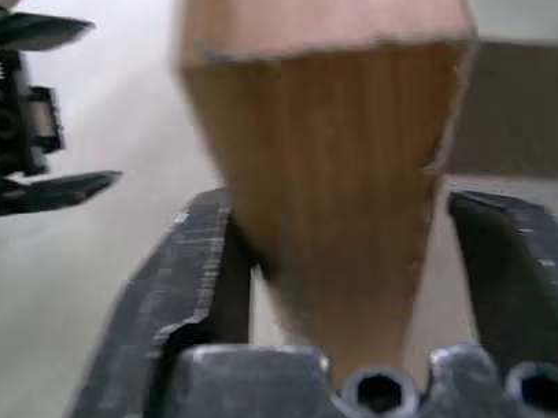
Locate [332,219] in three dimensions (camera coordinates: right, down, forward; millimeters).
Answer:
(7, 1, 72)

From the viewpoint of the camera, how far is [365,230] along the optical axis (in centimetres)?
7.4

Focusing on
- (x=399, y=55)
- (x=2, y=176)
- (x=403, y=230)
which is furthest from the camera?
(x=2, y=176)

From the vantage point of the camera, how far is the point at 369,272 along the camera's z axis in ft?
0.276

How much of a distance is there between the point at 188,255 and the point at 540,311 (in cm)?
4.6

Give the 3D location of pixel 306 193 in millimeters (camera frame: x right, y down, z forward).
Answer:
(4, -2, 68)

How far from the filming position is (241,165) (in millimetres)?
66

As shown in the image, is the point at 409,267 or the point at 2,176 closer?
the point at 409,267

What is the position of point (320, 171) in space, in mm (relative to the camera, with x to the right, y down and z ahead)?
(5, -4, 65)

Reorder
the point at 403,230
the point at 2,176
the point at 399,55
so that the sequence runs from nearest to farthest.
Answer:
1. the point at 399,55
2. the point at 403,230
3. the point at 2,176

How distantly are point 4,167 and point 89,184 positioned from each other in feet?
0.164

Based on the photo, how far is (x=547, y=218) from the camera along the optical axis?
77 mm

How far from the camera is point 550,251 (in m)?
0.070

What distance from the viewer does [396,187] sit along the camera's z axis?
6.8cm

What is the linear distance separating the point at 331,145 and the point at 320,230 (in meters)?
0.016

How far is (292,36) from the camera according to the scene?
56mm

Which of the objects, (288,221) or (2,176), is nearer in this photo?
(288,221)

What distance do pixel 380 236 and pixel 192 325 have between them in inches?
1.14

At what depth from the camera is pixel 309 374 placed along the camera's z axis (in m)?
0.055

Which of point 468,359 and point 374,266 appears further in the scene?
point 374,266

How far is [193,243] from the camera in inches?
2.93
